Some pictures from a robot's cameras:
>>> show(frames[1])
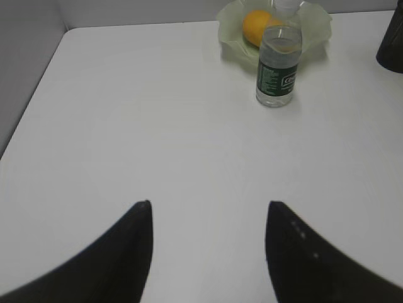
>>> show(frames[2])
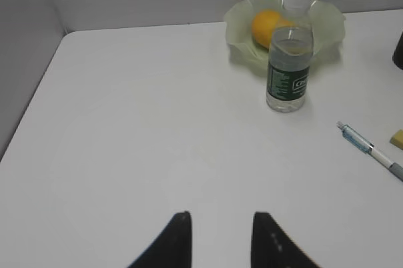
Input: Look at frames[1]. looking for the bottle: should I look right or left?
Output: right
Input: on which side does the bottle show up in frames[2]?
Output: right
